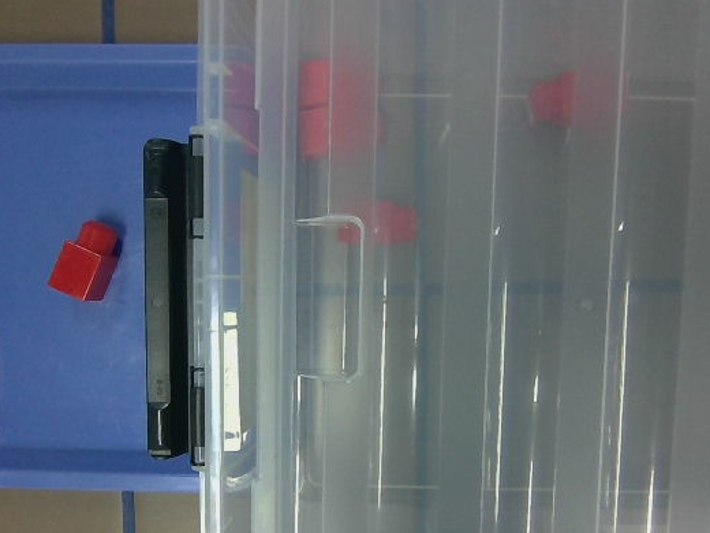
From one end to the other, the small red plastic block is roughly 6.0 centimeters.
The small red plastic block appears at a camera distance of 46.5 centimeters.
